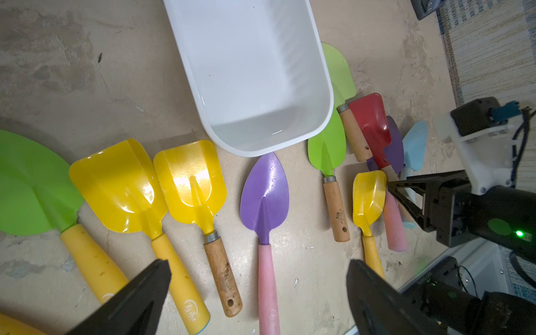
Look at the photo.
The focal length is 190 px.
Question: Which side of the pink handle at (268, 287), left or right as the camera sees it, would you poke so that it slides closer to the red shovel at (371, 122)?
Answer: Left

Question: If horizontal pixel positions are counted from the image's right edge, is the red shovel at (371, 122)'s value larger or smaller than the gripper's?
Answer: Smaller

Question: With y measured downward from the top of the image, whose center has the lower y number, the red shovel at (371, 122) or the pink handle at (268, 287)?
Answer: The red shovel

